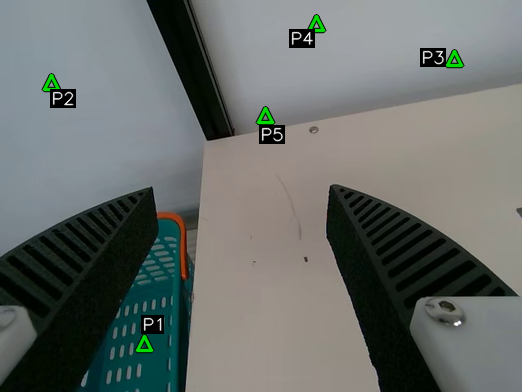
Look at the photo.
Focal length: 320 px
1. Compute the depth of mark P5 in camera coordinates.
535 millimetres
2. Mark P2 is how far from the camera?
458 millimetres
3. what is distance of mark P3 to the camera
479 millimetres
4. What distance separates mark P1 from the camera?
558 millimetres
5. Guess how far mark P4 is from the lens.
423 millimetres
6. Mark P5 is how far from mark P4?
163 millimetres
